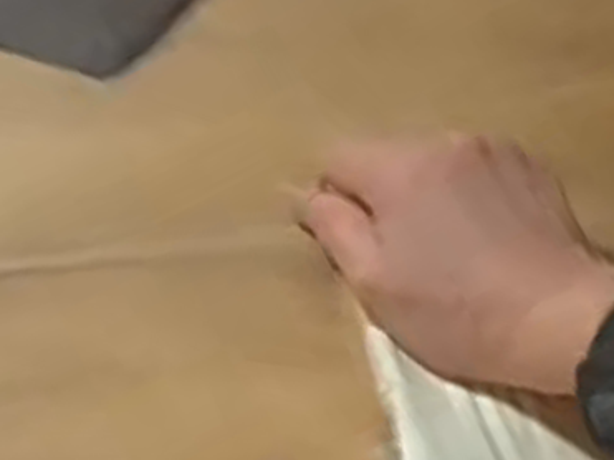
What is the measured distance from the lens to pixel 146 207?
0.531 metres

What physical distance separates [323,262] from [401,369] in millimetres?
58

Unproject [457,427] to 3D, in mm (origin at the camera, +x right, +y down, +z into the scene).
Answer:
(54, 71, 472)

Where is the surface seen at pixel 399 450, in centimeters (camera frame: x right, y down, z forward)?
(3.2, 7.7, 45.9)

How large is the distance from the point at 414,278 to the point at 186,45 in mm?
183

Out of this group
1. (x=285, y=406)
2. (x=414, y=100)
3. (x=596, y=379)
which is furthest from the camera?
(x=414, y=100)

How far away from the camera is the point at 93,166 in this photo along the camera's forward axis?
542 millimetres

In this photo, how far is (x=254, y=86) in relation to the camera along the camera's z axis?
579 mm

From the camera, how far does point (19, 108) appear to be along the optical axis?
21.88 inches

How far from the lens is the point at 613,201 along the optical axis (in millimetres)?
572

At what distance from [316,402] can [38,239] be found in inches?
5.24

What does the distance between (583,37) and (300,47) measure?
0.141 meters

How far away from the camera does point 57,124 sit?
21.82 inches

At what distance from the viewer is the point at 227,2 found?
0.607 metres

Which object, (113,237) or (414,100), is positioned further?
(414,100)

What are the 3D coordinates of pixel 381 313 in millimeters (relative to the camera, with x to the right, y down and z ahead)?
(28, 32, 494)

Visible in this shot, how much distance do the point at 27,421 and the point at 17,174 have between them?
0.120 metres

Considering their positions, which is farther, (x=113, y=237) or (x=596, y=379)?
(x=113, y=237)

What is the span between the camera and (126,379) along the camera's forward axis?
47.8 cm

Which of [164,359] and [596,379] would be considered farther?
[164,359]

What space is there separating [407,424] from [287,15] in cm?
22.5

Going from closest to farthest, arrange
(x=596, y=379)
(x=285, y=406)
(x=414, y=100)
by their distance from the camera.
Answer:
(x=596, y=379) → (x=285, y=406) → (x=414, y=100)

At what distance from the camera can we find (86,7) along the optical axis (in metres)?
0.594
